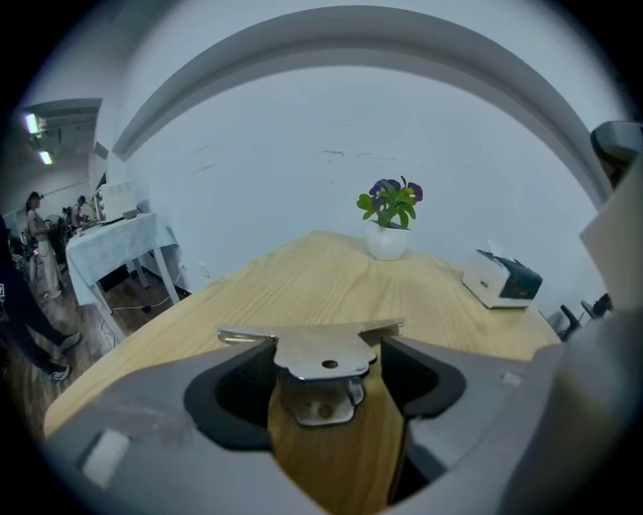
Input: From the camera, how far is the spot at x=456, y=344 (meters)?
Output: Maybe 0.115 m.
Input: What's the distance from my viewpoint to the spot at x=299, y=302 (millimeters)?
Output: Close to 168 mm.
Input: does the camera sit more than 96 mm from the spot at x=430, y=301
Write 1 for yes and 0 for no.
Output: 1
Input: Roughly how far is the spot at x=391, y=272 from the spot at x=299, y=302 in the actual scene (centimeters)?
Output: Around 17.0 cm, point to point.
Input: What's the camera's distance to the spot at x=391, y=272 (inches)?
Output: 9.8 in.
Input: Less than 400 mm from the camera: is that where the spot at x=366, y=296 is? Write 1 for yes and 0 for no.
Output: 1
